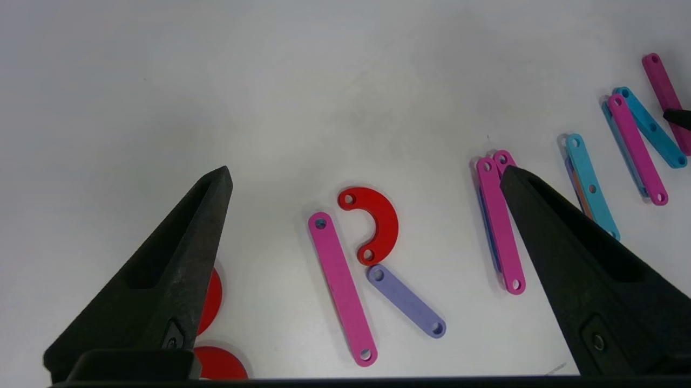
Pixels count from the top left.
1. Which of point x=437, y=261 and point x=68, y=310 is the camera farther from?
Point x=437, y=261
2. For my depth test, please say which of point x=331, y=349 and point x=582, y=319 is the farther object.
Point x=331, y=349
3. Could you estimate how far point x=241, y=18 is from the camera in cm?
31.2 centimetres
4. From the camera, how far is point x=614, y=295 in cm?
7.4 centimetres
5. Taking depth into account, what's the distance between point x=556, y=256 and point x=241, y=18 in cm?
31.6 centimetres
6. Guess how far point x=556, y=256 is from the lens. In cm, please.
9.3 centimetres
7. Now find how far point x=437, y=261 is from point x=68, y=310. In cm, please.
29.4 centimetres
